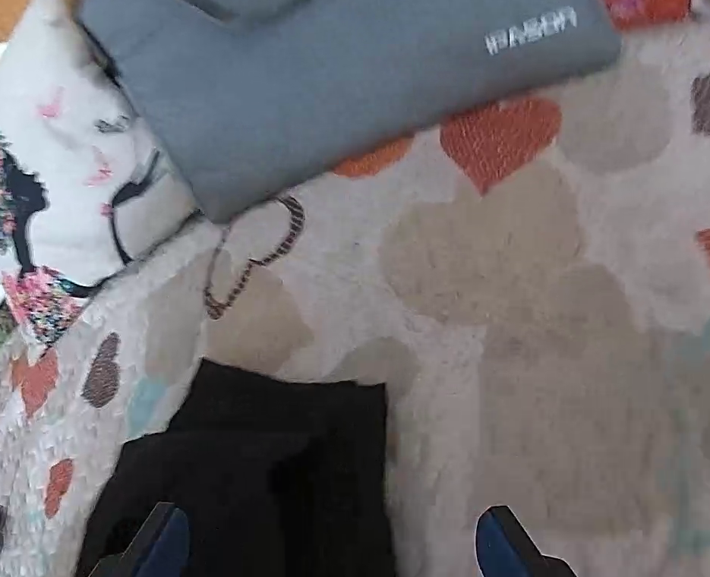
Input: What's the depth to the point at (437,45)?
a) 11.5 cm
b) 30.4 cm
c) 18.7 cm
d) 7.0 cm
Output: b) 30.4 cm
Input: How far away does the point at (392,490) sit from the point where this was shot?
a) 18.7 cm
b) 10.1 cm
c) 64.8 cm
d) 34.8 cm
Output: a) 18.7 cm
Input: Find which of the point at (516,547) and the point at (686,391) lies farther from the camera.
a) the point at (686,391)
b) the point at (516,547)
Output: a) the point at (686,391)
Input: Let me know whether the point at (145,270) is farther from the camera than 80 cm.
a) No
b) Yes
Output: a) No
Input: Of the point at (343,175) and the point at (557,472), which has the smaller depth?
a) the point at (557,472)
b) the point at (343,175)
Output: a) the point at (557,472)
